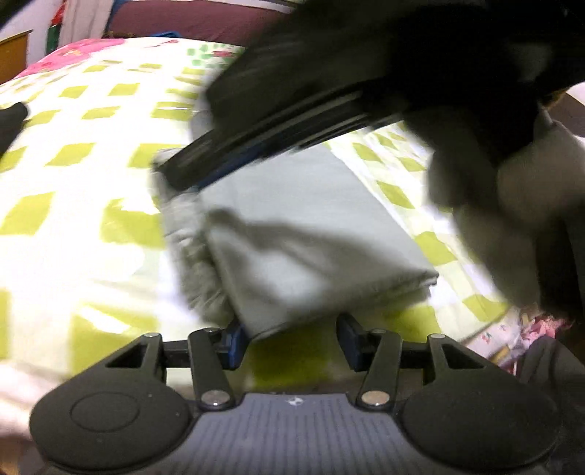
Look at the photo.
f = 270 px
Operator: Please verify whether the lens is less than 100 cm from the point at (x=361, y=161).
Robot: yes
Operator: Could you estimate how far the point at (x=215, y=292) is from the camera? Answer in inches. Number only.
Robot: 6.3
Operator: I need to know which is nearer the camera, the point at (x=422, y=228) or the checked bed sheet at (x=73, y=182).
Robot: checked bed sheet at (x=73, y=182)
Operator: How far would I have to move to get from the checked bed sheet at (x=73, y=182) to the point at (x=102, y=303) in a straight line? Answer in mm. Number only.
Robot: 147
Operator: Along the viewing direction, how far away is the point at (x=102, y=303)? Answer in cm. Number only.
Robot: 13.9
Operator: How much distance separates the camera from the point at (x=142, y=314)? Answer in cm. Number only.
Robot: 14.8
